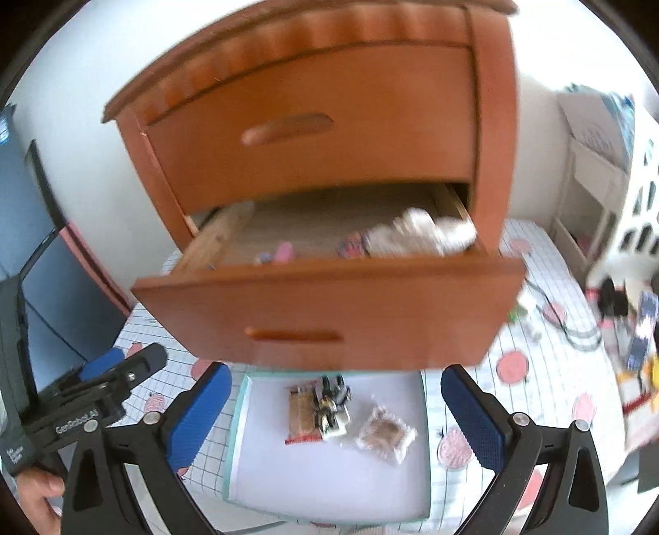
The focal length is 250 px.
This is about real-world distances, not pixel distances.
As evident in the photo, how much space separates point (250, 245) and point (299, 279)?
0.765 feet

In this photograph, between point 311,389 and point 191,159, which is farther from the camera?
point 311,389

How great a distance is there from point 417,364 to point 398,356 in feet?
0.101

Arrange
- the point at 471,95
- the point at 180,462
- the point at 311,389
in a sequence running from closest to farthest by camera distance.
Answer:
the point at 180,462 → the point at 471,95 → the point at 311,389

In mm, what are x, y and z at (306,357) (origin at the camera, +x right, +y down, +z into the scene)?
(-26, 82, 268)

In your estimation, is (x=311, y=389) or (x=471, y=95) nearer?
(x=471, y=95)

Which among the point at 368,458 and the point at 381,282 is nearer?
the point at 381,282

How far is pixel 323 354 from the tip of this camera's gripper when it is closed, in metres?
0.135

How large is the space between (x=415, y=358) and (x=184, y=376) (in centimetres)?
46.6

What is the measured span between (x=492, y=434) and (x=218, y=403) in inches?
4.22

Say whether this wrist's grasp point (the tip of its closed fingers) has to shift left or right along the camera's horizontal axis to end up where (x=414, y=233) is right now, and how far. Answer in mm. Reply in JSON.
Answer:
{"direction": "right", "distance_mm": 77}

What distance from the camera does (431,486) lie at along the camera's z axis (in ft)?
0.803

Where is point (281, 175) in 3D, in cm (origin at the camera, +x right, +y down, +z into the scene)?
(-5.4, -12.0, 26.2)

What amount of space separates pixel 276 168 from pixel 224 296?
15.1cm

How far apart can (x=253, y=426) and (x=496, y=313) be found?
1.271 ft

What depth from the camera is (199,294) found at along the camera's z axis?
208mm

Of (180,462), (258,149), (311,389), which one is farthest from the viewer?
(311,389)

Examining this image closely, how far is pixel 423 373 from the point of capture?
367mm

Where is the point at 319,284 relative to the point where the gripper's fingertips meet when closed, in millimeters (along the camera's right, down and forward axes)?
(-9, -35, 50)

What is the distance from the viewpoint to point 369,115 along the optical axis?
0.212 meters

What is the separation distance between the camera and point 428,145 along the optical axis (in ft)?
0.748

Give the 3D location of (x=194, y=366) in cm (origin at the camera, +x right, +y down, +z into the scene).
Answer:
(-28.9, 18.0, 46.5)

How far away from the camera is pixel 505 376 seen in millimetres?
319

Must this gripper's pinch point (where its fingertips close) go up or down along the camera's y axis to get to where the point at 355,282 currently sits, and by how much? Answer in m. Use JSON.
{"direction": "up", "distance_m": 0.037}

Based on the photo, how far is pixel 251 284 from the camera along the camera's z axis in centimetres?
18.9

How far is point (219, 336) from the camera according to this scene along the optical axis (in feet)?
0.867

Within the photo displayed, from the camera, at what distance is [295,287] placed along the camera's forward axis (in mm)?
184
